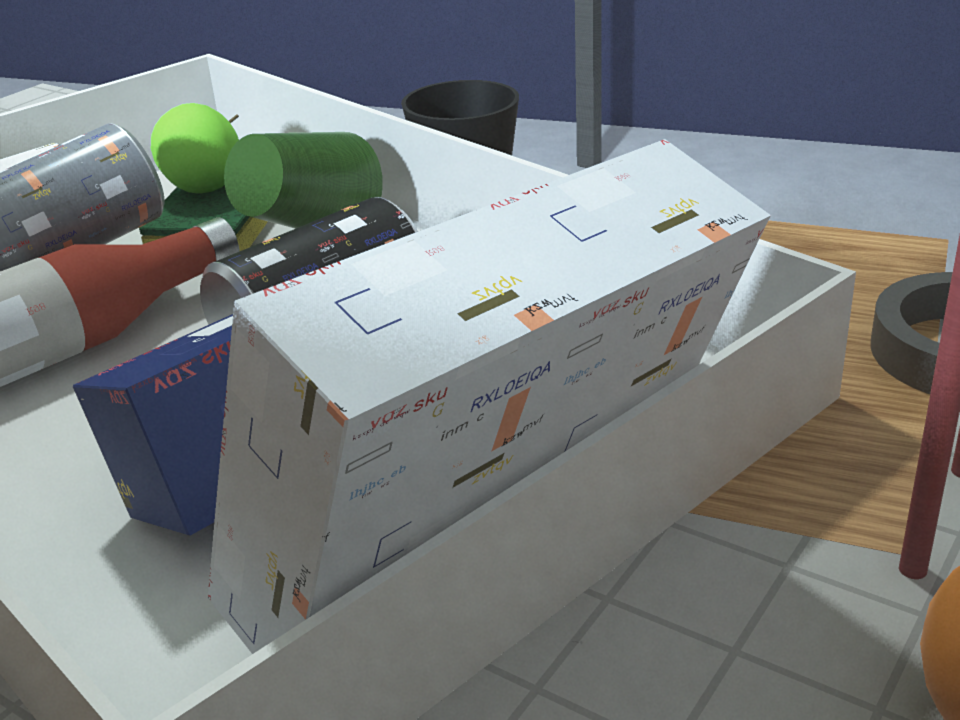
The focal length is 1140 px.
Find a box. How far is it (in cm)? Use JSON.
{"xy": [456, 371], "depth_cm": 34.6}
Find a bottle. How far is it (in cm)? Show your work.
Position in the image: (94, 293)
Opposite edges: (90, 245), (125, 328)
Size in the image = sqrt((125 - 90)^2 + (328 - 245)^2) = 90 px
True size ≈ 5.2 cm
Distance from the camera = focal length * true size / size in the image = 1140 * 5.2 / 90 = 65.9 cm
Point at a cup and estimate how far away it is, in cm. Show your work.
Position in the image: (300, 175)
Opposite edges: (224, 182), (381, 178)
Size in the image = sqrt((381 - 224)^2 + (182 - 178)^2) = 157 px
True size ≈ 10.4 cm
Distance from the camera = focal length * true size / size in the image = 1140 * 10.4 / 157 = 75.5 cm
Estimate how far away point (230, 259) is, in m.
0.628
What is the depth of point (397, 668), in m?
0.416
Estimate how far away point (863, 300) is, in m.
0.687
